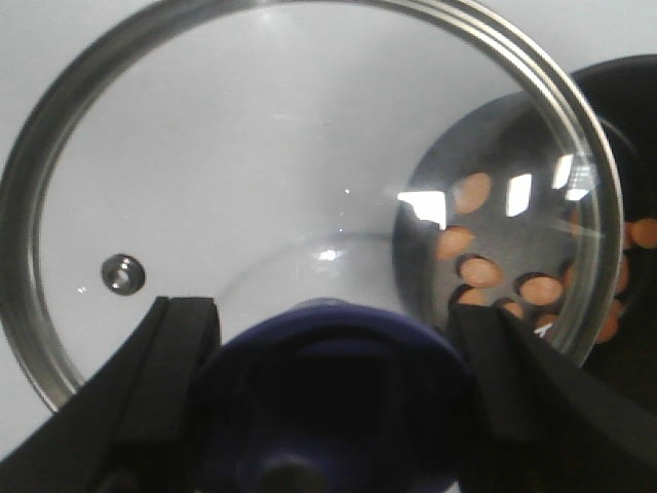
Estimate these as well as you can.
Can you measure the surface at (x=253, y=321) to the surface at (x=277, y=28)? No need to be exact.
The distance from the surface at (x=253, y=321) to the surface at (x=277, y=28) is 0.16 m.
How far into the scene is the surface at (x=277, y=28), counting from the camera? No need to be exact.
Looking through the camera, the surface at (x=277, y=28) is about 0.26 m away.
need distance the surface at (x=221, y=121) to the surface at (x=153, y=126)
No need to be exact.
Between the surface at (x=221, y=121) and the surface at (x=153, y=126), the distance is 0.03 m.
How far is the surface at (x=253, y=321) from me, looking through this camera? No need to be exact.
The camera sees the surface at (x=253, y=321) at a depth of 0.28 m.
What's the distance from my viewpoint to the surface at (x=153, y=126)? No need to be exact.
The z-distance from the camera to the surface at (x=153, y=126) is 0.26 m.
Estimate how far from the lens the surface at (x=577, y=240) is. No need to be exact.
The camera is separated from the surface at (x=577, y=240) by 0.18 m.
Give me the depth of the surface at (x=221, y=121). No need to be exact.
The estimated depth of the surface at (x=221, y=121) from the camera is 0.27 m.
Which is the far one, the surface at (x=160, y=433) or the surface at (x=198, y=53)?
For the surface at (x=160, y=433) versus the surface at (x=198, y=53), the deeper object is the surface at (x=198, y=53).
